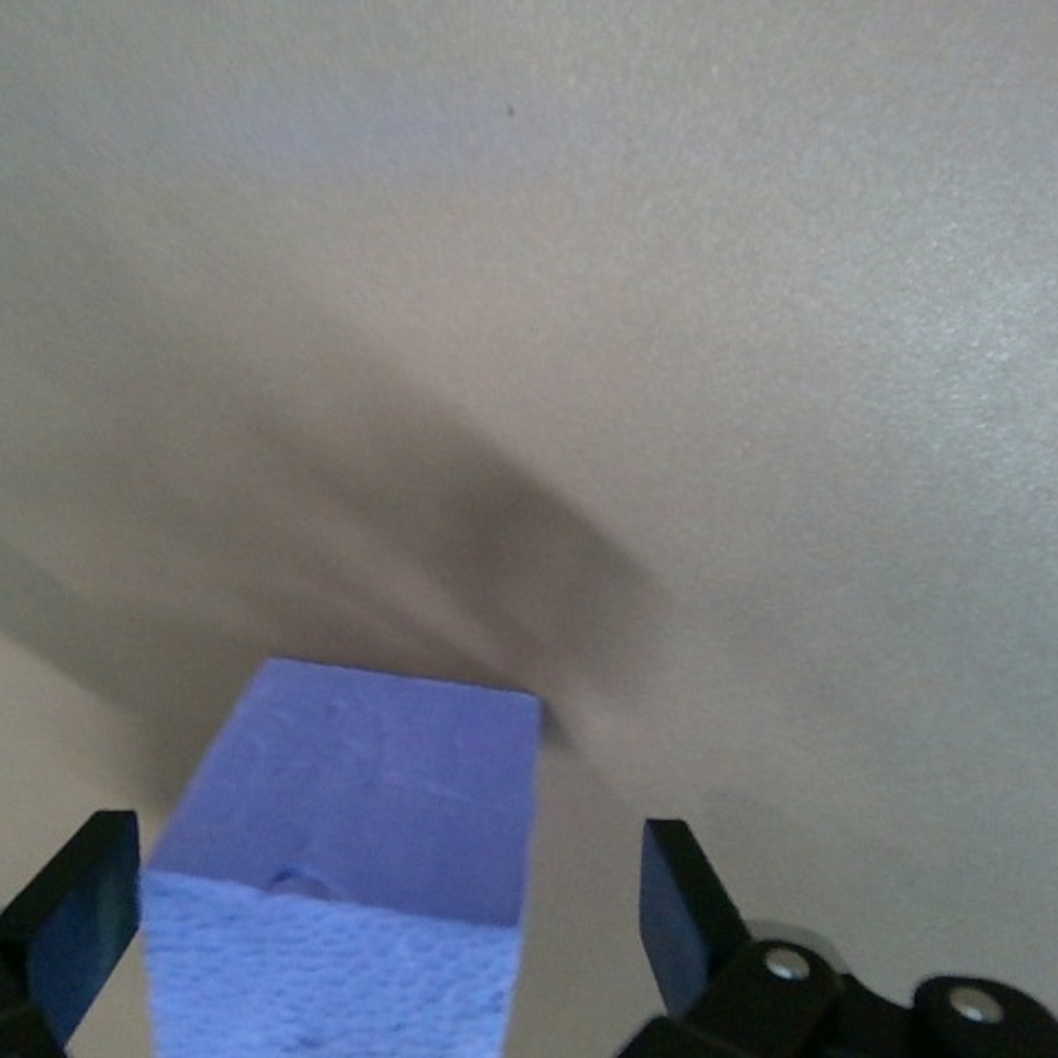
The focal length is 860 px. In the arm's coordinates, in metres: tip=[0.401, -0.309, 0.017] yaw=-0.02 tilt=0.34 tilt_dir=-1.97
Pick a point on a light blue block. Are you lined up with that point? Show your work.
Light blue block: pixel (333, 887)
Going straight down, the gripper lands at: (391, 861)
Gap right in the picture ≈ -0.002 m
Gap up in the picture ≈ 0.023 m, after correcting for the viewing angle (in raw pixels, the point is below the landing spot)
Picture right, in the arm's axes = (cos(yaw), sin(yaw)) = (cos(-0.02), sin(-0.02)) = (1.000, -0.020)
Picture up, in the arm's axes = (-sin(yaw), cos(yaw)) = (0.020, 1.000)
Move = gap right × picture right + gap up × picture up = -0.002 × (1.000, -0.020) + 0.023 × (0.020, 1.000) = (-0.002, 0.023) m
Target = tip + move = (0.401, -0.309) + (-0.002, 0.023) = (0.399, -0.286) m
Distance to move = √((-0.002)² + 0.023²) = 0.023 m
Lined up (within 0.02 m)? 0.023 ≥ 0.02, so no
